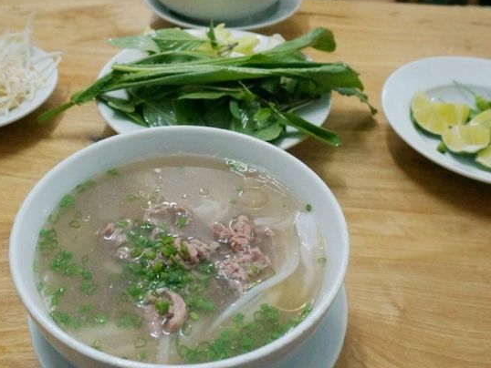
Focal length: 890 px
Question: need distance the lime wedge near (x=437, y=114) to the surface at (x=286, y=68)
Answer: approximately 5 inches

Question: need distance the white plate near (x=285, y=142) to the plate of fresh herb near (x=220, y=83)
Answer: approximately 3 inches

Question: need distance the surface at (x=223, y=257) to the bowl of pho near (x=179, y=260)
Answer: approximately 1 inch

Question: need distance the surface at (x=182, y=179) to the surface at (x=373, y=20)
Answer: approximately 15 inches

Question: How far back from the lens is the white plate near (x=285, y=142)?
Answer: approximately 26 inches

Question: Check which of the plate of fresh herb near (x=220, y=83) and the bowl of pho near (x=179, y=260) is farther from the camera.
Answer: the plate of fresh herb

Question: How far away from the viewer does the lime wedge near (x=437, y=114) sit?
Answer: approximately 27 inches

